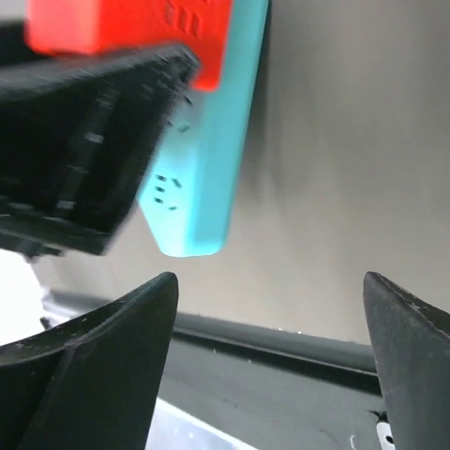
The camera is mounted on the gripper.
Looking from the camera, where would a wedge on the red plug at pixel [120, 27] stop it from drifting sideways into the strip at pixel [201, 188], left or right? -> right
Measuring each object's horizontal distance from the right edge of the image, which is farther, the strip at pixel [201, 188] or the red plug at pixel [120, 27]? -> the red plug
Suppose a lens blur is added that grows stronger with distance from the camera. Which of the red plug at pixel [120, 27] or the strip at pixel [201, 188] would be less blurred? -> the red plug
